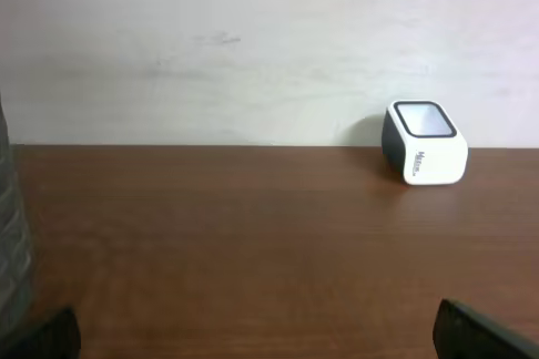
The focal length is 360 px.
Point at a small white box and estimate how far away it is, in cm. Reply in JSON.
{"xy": [423, 143], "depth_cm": 48.6}
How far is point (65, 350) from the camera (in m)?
0.090
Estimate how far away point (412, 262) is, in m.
0.372
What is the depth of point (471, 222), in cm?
43.6
